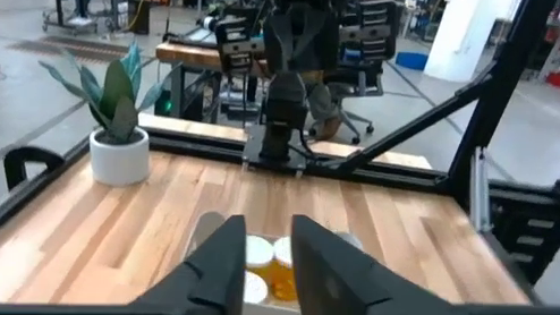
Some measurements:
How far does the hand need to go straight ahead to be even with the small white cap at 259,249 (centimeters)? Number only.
26.3
